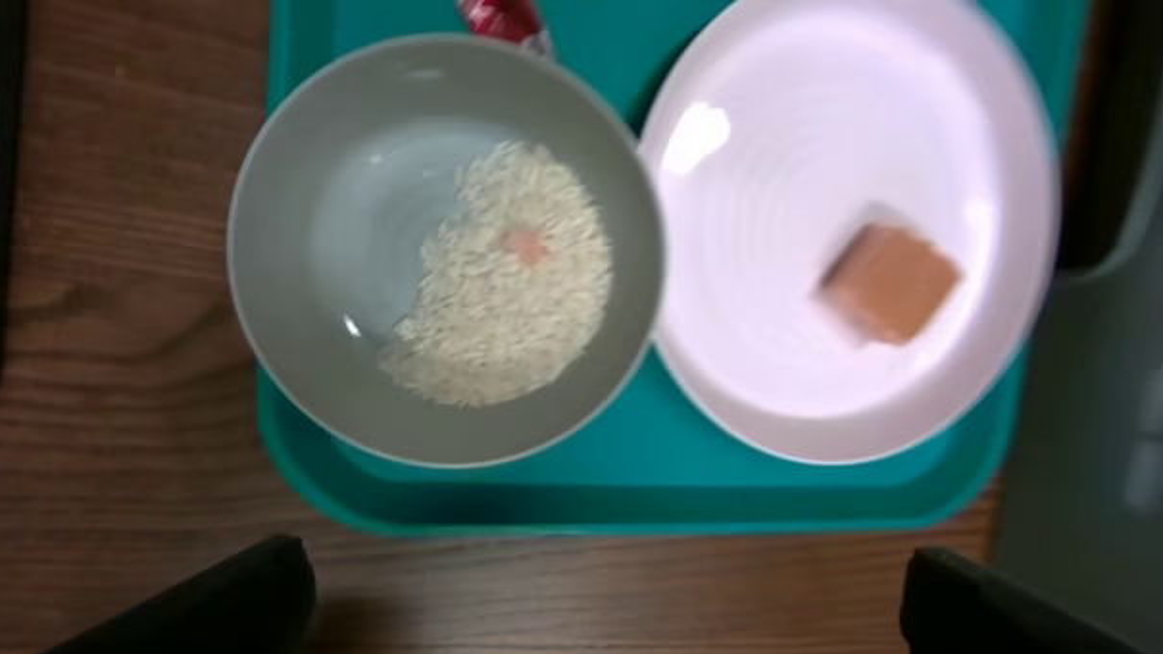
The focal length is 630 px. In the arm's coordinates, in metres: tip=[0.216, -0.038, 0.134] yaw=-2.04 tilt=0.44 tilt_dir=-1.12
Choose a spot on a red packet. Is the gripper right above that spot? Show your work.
Red packet: at (519, 29)
Spot straight below the gripper: (507, 406)
Gap right in the picture ≈ 0.004 m
Gap up in the picture ≈ 0.124 m
Picture right, in the arm's axes = (cos(yaw), sin(yaw)) = (cos(-2.04), sin(-2.04)) = (-0.452, -0.892)
Picture up, in the arm's axes = (-sin(yaw), cos(yaw)) = (0.892, -0.452)
Move = gap right × picture right + gap up × picture up = 0.004 × (-0.452, -0.892) + 0.124 × (0.892, -0.452) = (0.109, -0.060) m
Goal = tip + move = (0.216, -0.038) + (0.109, -0.060) = (0.325, -0.098) m
Distance to move = √(0.109² + (-0.060)²) = 0.124 m
Lined up (within 0.02 m)? 0.124 ≥ 0.02, so no
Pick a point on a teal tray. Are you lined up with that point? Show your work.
Teal tray: at (652, 474)
Spot straight below the gripper: (507, 406)
Gap right in the picture ≈ 0.058 m
Gap up in the picture ≈ -0.033 m
Picture right, in the arm's axes = (cos(yaw), sin(yaw)) = (cos(-2.04), sin(-2.04)) = (-0.452, -0.892)
Picture up, in the arm's axes = (-sin(yaw), cos(yaw)) = (0.892, -0.452)
Move = gap right × picture right + gap up × picture up = 0.058 × (-0.452, -0.892) + (-0.033) × (0.892, -0.452) = (-0.056, -0.037) m
Goal = tip + move = (0.216, -0.038) + (-0.056, -0.037) = (0.160, -0.075) m
Distance to move = √((-0.056)² + (-0.037)²) = 0.067 m
Lined up (within 0.02 m)? 0.067 ≥ 0.02, so no
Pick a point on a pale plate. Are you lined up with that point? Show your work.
Pale plate: at (848, 108)
Spot straight below the gripper: (507, 406)
Gap right in the picture ≈ 0.135 m
Gap up in the picture ≈ 0.111 m
Picture right, in the arm's axes = (cos(yaw), sin(yaw)) = (cos(-2.04), sin(-2.04)) = (-0.452, -0.892)
Picture up, in the arm's axes = (-sin(yaw), cos(yaw)) = (0.892, -0.452)
Move = gap right × picture right + gap up × picture up = 0.135 × (-0.452, -0.892) + 0.111 × (0.892, -0.452) = (0.038, -0.171) m
Goal = tip + move = (0.216, -0.038) + (0.038, -0.171) = (0.254, -0.209) m
Distance to move = √(0.038² + (-0.171)²) = 0.175 m
Lined up (within 0.02 m)? 0.175 ≥ 0.02, so no
